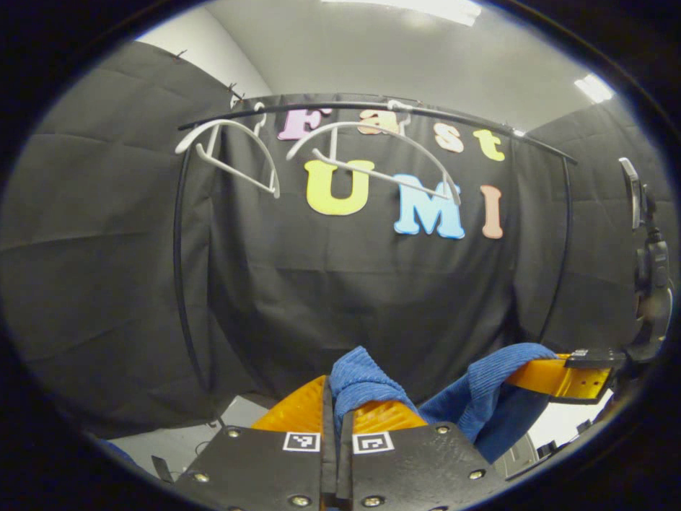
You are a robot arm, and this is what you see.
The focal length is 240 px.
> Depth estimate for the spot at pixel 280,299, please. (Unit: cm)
87.5cm
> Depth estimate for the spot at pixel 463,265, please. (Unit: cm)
86.8cm
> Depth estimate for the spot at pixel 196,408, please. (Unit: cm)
69.8cm
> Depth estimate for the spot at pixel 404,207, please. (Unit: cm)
89.6cm
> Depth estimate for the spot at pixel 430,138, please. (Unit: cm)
94.3cm
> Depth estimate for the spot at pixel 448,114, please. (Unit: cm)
33.2cm
